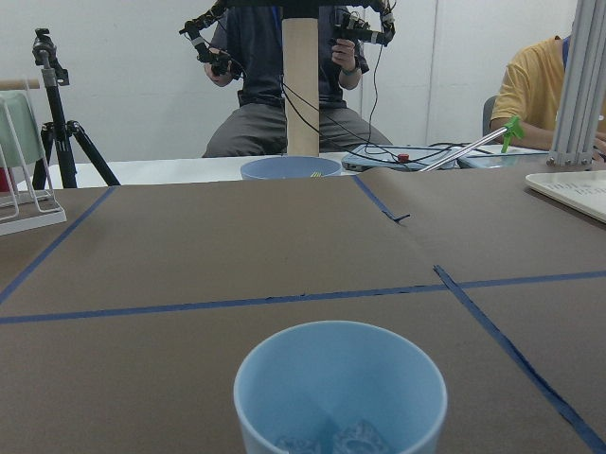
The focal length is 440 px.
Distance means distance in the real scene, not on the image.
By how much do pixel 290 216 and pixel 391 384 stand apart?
39.9 cm

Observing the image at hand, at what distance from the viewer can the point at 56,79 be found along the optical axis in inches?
32.60

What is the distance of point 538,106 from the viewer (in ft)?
5.094

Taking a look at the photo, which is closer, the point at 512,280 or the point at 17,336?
the point at 17,336

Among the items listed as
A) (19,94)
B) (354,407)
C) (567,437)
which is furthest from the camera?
(19,94)

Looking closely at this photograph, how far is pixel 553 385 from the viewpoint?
0.912 feet

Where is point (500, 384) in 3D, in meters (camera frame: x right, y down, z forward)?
(0.125, 0.099, 0.280)

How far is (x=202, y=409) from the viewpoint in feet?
0.874

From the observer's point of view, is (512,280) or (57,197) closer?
(512,280)

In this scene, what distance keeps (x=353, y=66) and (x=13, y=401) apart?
5.147ft

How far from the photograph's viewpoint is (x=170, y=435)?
248 millimetres

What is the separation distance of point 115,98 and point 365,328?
2511mm

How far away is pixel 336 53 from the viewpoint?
1.598 metres

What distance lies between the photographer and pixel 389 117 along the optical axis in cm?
267.2

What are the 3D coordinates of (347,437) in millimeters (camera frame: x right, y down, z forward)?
(20, 95, 202)

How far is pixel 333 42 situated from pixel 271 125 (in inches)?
14.57

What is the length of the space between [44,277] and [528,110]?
62.97 inches

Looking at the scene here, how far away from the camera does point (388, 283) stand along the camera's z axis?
16.01 inches

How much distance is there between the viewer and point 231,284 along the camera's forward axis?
41.1cm

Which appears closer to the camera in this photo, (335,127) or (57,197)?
(57,197)

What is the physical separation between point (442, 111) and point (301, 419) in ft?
9.093

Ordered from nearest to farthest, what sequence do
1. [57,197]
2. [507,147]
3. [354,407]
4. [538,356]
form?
1. [354,407]
2. [538,356]
3. [57,197]
4. [507,147]

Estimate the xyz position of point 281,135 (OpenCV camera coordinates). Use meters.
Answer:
(-0.080, -0.346, 1.621)
